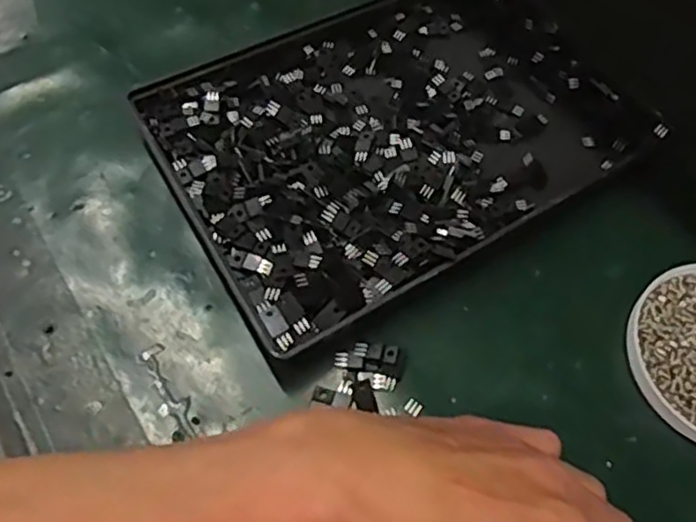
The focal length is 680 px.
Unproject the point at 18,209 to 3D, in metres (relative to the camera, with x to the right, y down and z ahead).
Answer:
(-0.186, -0.031, 0.401)

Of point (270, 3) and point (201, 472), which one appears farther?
point (270, 3)

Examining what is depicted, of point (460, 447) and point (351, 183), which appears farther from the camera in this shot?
point (351, 183)

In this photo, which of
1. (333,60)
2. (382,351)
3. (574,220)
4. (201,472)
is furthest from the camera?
(333,60)

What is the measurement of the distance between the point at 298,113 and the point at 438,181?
0.099 meters

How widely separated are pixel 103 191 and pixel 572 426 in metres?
0.289

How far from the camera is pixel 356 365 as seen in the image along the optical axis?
13.97 inches

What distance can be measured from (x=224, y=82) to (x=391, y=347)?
0.648 feet

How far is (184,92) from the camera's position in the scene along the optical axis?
42.0 cm

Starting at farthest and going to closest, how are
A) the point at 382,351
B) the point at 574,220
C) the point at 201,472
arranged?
the point at 574,220
the point at 382,351
the point at 201,472

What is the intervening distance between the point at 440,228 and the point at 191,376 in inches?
5.89

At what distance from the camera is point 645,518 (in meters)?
0.323

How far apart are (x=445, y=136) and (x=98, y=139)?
210 millimetres

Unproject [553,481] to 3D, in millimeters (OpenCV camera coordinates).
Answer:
(77, 82, 261)

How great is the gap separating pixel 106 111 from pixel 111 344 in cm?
15.6

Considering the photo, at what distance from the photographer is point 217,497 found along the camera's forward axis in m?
0.250

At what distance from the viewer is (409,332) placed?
364mm

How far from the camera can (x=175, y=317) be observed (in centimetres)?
37.3

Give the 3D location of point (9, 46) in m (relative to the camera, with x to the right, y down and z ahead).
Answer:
(-0.226, -0.144, 0.461)

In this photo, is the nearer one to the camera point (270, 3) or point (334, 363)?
point (334, 363)

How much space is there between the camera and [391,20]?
0.463 meters

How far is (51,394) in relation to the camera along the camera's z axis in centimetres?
34.8

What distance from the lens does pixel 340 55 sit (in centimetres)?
45.1
